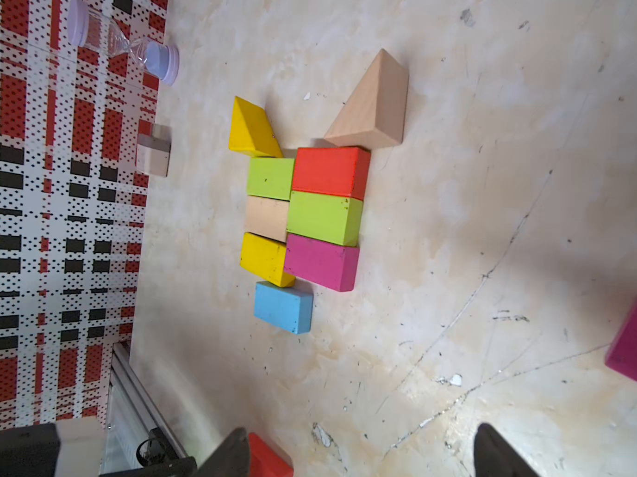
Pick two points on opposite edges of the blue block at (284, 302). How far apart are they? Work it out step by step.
True size ≈ 3.1 cm
Edges: (278, 326), (288, 288)
Apparent size = √((288 - 278)² + (326 - 288)²) = 39 px
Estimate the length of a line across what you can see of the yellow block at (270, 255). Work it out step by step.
True size ≈ 3.2 cm
Edges: (263, 278), (275, 241)
Apparent size = √((275 - 263)² + (278 - 241)²) = 39 px
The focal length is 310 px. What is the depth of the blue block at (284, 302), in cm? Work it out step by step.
Distance from the camera = focal length × true size / apparent size = 310 × 3.1 / 39 = 24.6 cm
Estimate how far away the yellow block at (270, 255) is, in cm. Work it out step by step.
Distance from the camera = focal length × true size / apparent size = 310 × 3.2 / 39 = 25.4 cm
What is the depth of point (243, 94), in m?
0.304
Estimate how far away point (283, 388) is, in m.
0.267
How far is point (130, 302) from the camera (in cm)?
56.4
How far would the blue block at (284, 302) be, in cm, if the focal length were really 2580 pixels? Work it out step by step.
Distance from the camera = focal length × true size / apparent size = 2580 × 3.1 / 39 = 205.1 cm
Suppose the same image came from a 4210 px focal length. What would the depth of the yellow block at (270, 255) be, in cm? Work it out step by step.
Distance from the camera = focal length × true size / apparent size = 4210 × 3.2 / 39 = 345.4 cm
